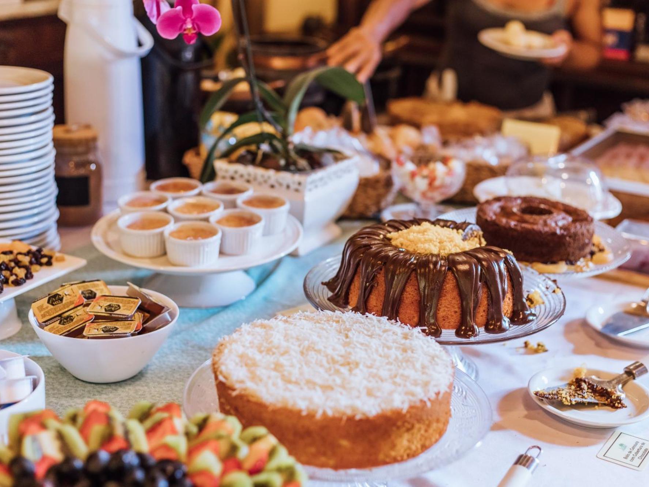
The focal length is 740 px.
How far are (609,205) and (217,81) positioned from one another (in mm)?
1252

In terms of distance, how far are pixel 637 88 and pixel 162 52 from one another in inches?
134

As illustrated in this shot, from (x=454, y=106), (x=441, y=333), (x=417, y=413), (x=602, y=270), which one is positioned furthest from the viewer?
(x=454, y=106)

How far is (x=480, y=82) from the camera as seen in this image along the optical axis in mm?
3709

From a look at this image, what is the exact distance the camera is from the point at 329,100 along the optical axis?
2945mm

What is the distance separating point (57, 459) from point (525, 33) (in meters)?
3.03

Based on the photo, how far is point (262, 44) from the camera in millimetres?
2778

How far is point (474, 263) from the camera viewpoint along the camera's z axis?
1249 millimetres

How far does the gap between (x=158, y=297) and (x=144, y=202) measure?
1.32ft

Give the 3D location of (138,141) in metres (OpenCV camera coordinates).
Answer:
(-0.50, -0.27, 2.00)

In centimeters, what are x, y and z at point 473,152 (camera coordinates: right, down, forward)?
(45, -27, 220)

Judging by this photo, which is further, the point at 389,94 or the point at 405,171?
the point at 389,94

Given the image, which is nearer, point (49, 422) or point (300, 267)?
point (49, 422)

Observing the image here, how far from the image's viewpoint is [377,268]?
1269 mm

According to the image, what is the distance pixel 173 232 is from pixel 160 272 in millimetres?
148

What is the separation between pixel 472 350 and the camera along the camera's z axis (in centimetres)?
140

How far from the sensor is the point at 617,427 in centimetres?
114

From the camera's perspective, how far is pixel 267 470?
2.45 feet

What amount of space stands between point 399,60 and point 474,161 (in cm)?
295

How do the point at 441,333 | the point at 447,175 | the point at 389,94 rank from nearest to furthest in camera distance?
1. the point at 441,333
2. the point at 447,175
3. the point at 389,94

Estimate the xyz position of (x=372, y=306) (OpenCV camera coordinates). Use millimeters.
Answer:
(85, 111, 1297)

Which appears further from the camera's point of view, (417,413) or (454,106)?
(454,106)

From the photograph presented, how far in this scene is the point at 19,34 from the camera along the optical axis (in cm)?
215
